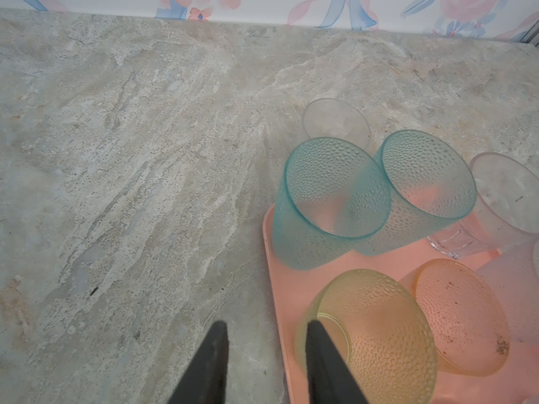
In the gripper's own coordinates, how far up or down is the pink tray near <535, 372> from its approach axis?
down 7.6 inches
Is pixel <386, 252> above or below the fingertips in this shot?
above
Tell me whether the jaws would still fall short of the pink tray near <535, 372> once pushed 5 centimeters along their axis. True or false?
true
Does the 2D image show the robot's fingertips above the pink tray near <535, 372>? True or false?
true
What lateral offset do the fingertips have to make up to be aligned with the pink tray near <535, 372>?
right 10.2 inches
